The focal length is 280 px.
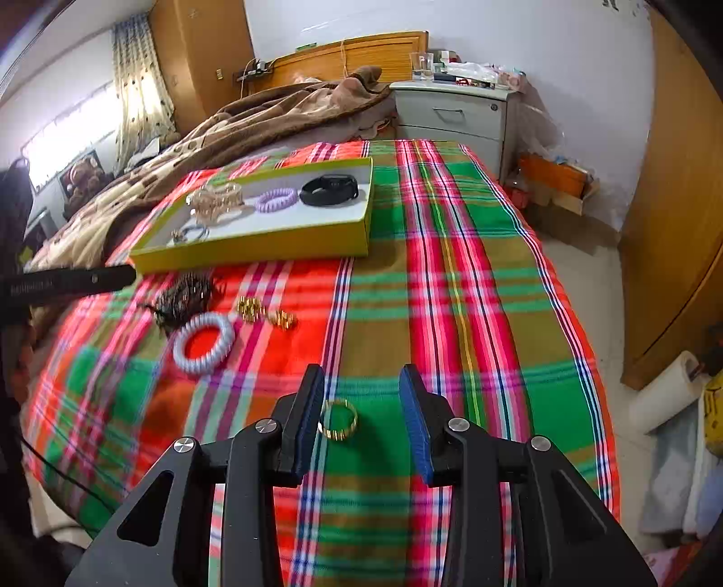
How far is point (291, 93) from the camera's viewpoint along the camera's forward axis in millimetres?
1132

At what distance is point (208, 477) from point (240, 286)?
0.179 meters

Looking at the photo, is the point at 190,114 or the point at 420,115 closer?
the point at 420,115

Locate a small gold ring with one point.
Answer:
[338, 421]

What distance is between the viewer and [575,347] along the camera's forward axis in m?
0.141

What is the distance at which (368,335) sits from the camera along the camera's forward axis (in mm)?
173

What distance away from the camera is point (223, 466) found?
6.3 centimetres

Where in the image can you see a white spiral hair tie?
[203, 342]

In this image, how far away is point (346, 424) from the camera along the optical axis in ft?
0.445

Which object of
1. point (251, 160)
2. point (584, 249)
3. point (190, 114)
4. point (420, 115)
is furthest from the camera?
point (190, 114)

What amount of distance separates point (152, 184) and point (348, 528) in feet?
2.900

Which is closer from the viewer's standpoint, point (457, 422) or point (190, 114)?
point (457, 422)

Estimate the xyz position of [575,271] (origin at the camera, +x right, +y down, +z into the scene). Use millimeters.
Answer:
(833, -122, 834)

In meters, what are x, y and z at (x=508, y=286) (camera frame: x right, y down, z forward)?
(0.109, -0.012, 0.184)

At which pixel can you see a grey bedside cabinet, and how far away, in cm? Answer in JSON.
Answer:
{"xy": [452, 117], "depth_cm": 71.2}

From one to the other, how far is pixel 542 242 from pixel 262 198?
3.573 ft

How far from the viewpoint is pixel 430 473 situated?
6.4 centimetres

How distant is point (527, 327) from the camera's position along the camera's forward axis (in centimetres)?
16.0

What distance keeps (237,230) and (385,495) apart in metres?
0.279

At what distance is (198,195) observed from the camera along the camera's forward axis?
0.299 m
